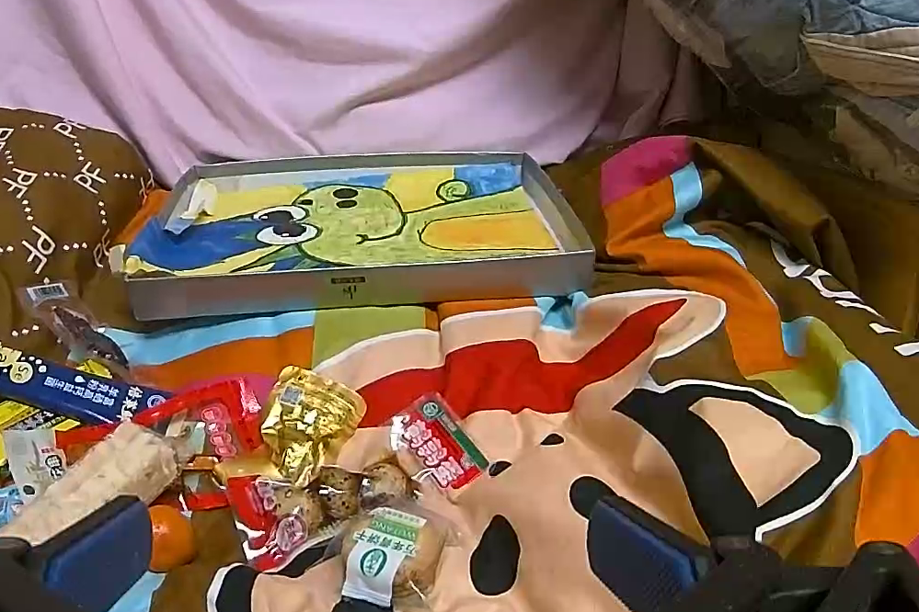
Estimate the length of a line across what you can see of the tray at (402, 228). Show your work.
Physical size ≈ 37.0 cm
Opposite edges: (128, 245), (576, 218)
Apparent size = √((576 − 128)² + (245 − 218)²) = 449 px
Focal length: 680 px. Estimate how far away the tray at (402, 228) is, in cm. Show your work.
Distance from the camera = focal length × physical size ÷ apparent size = 680 × 37.0 ÷ 449 = 56.0 cm
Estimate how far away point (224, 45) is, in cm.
65.3
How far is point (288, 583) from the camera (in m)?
0.32
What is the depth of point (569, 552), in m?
0.30
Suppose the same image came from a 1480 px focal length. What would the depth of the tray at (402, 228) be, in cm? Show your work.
Distance from the camera = focal length × physical size ÷ apparent size = 1480 × 37.0 ÷ 449 = 122.0 cm
